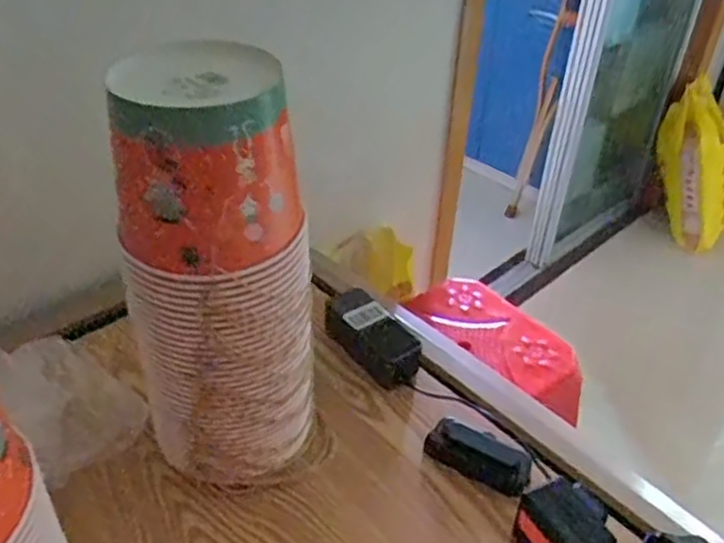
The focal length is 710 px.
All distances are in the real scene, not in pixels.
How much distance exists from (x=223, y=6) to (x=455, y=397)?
1.09 meters

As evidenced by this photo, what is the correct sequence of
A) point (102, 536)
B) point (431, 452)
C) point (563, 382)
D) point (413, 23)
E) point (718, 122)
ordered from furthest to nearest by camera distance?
point (718, 122) > point (413, 23) > point (563, 382) > point (431, 452) > point (102, 536)

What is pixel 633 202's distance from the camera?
7.857 ft

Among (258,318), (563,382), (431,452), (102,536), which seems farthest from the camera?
(563,382)

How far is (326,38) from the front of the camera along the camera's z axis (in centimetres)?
172.2

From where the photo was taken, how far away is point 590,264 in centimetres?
266.4

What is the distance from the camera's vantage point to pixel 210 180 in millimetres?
513

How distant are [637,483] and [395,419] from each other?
261 millimetres

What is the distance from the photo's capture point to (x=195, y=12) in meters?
1.51

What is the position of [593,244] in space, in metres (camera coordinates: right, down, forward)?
(0.836, -0.097, 2.546)

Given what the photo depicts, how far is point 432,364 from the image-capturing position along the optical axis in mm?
843

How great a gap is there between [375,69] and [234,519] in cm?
132.7

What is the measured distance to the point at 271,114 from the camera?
53.0 cm

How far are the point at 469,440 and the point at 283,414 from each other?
20.3cm

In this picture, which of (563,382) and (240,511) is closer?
(240,511)

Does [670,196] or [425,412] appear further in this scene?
[670,196]

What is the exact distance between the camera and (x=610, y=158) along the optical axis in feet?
7.64

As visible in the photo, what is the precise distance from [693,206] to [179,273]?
222.9 cm

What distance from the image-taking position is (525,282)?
2156 millimetres

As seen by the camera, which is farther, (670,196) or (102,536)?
(670,196)

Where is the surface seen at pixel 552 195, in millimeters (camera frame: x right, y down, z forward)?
(671, -267, 2485)

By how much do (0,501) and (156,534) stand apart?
0.24 metres

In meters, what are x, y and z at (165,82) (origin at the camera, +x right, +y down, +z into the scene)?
(-0.149, -0.144, 0.535)
